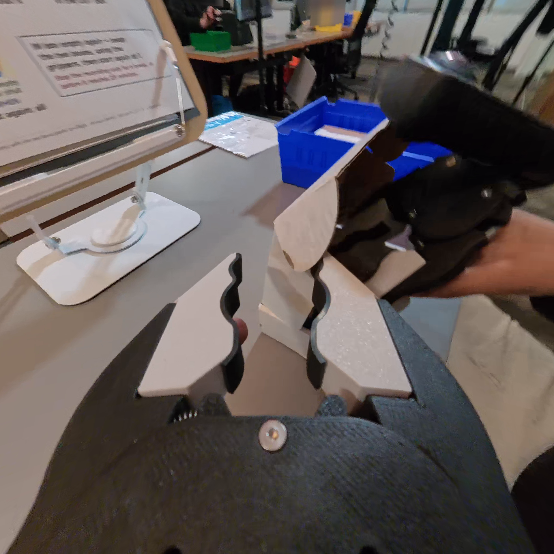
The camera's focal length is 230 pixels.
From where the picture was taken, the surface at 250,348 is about 25.0 centimeters away.
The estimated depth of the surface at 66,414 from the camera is 20.9 centimeters.
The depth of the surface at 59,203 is 42.7 centimeters.
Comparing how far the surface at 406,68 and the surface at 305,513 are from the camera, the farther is the surface at 406,68.
